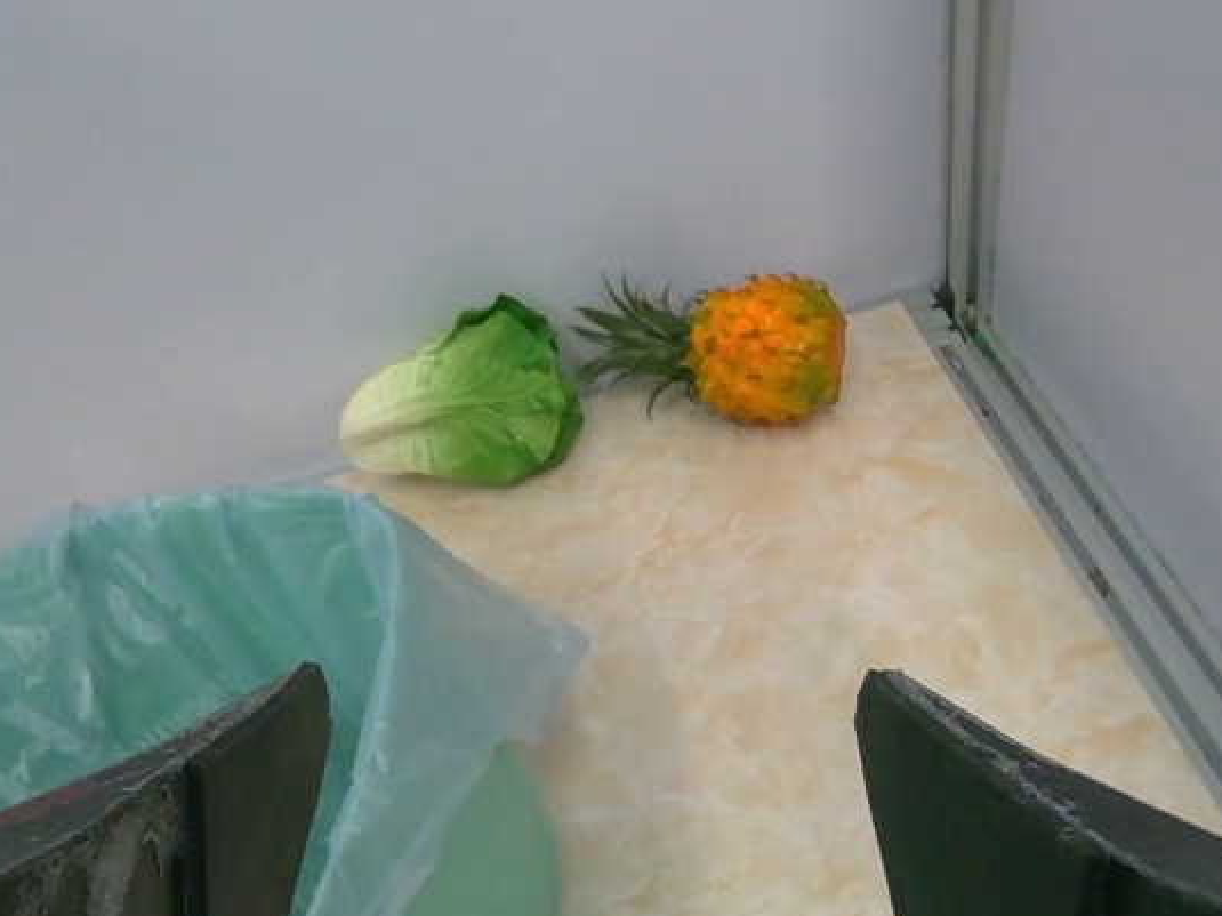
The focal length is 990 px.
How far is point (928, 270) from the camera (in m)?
0.781
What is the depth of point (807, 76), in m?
0.653
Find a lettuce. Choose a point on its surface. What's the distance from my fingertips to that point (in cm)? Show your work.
Where the fingertips would meet: at (590, 691), depth ≈ 14.9 cm
Lettuce: at (464, 416), depth ≈ 70.2 cm
Forward = object depth − fingertip depth = 70.2 − 14.9 = 55.3 cm
Right of the fingertips ≈ -10.4 cm
Down from the fingertips ≈ -11.8 cm
Total distance = √(forward² + right² + down²) = √(55.3² + (-10.4)² + (-11.8)²) = 57.5 cm
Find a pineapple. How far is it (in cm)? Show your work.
Location: (748, 348)
Edge pixels: (710, 291), (710, 410)
Size in pixels = 410 − 291 = 119 px
Actual size ≈ 8.0 cm
Depth = focal length × actual size / size in pixels = 990 × 8.0 / 119 = 66.6 cm
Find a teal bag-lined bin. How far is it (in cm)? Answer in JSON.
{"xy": [170, 595], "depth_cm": 42.1}
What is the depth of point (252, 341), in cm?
71.6
